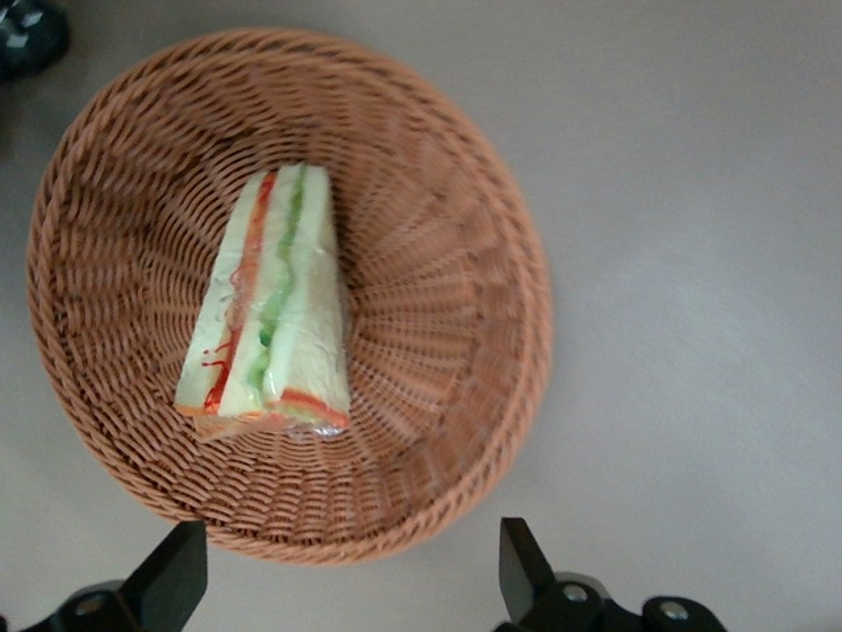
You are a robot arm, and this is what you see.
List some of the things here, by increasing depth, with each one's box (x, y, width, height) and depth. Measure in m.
- wrapped sandwich: [175, 165, 175, 275], 0.224 m
- brown wicker basket: [28, 30, 523, 534], 0.299 m

